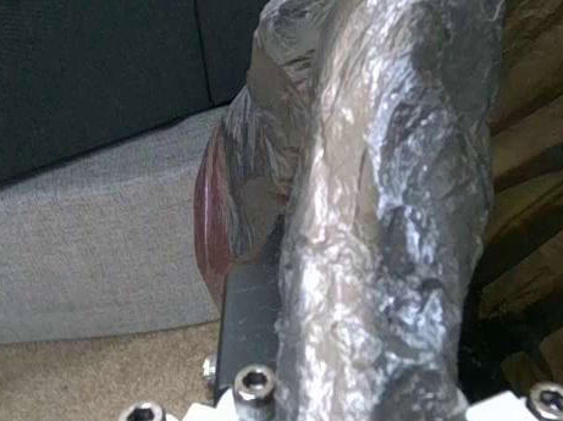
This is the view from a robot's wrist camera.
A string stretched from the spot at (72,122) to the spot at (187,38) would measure 0.10m.
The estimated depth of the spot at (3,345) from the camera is 0.57m.
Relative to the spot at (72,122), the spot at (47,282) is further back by 0.08m.
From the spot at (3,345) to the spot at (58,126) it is 0.22m.
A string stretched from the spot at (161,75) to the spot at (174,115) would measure 0.03m.
